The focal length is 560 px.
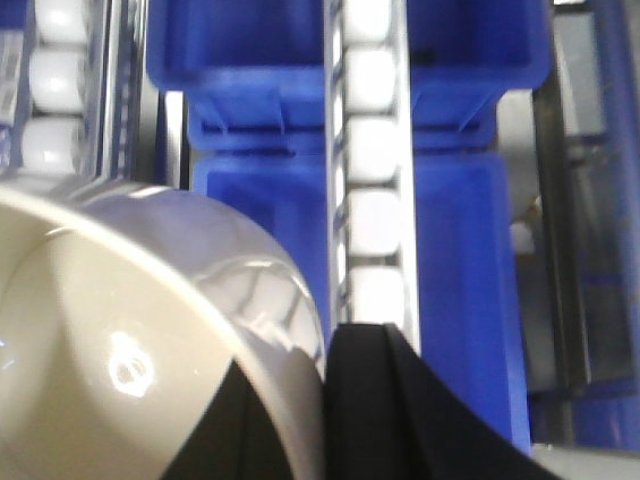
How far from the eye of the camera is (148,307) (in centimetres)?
15.5

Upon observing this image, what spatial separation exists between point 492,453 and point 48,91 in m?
0.25

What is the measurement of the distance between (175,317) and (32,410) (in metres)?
0.05

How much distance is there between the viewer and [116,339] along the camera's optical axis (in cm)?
15.8

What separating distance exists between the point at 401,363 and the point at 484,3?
616mm

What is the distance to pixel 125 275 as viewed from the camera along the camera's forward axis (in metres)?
0.15

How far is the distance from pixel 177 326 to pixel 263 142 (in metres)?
0.51

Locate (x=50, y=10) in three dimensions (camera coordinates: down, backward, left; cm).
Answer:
(-11.0, -26.4, 12.8)

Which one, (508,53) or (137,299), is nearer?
(137,299)

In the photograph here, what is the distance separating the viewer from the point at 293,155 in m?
0.66

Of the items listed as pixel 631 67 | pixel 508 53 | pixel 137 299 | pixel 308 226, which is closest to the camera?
pixel 137 299

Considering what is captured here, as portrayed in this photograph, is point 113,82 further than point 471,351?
No

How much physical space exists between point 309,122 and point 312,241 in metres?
0.13

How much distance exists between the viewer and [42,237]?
15.5cm

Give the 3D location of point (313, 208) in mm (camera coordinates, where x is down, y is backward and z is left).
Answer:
(-36, -647, 8)

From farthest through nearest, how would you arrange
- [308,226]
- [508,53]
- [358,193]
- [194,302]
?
[308,226], [508,53], [358,193], [194,302]

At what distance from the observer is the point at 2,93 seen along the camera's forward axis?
75.9cm

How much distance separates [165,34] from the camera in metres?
0.49

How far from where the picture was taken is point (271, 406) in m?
0.08

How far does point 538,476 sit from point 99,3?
28.2 centimetres

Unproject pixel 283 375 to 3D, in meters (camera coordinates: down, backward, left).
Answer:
(0.021, -0.088, 0.006)

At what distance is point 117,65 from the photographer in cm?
27.6

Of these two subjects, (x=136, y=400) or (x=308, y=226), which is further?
(x=308, y=226)
